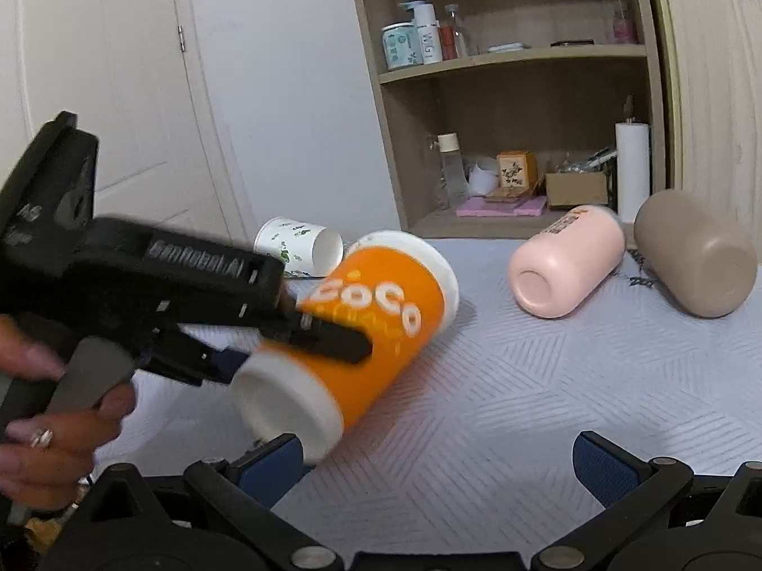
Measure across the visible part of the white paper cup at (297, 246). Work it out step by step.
Physical size ~ 5.8 cm
Edges: (292, 275), (303, 222)
Apparent size = sqrt((303 - 292)**2 + (275 - 222)**2) = 54 px
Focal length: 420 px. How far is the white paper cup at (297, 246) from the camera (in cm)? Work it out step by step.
Depth = focal length * physical size / apparent size = 420 * 5.8 / 54 = 45.1 cm
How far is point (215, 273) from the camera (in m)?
0.123
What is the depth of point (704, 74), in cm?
39.7
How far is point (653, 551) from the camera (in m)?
0.054
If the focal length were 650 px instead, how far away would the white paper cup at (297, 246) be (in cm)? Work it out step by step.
Depth = focal length * physical size / apparent size = 650 * 5.8 / 54 = 69.8 cm
